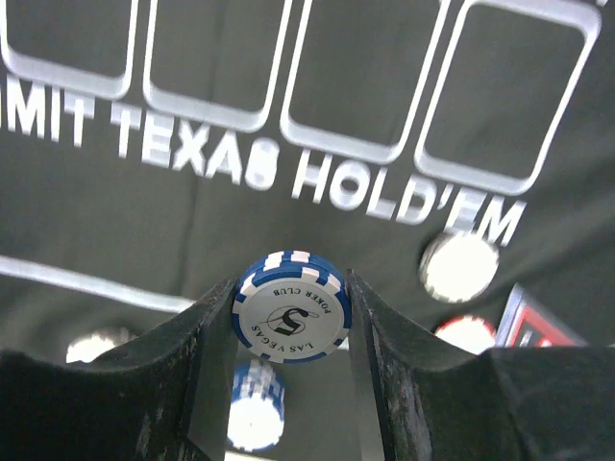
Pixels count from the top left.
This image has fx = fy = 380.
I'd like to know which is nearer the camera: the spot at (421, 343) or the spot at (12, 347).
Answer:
spot at (421, 343)
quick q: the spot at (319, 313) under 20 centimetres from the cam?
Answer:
Yes.
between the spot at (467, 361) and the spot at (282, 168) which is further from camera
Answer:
spot at (282, 168)
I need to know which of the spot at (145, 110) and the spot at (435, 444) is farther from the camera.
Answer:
spot at (145, 110)
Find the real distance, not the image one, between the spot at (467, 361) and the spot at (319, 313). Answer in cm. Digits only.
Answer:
9.3
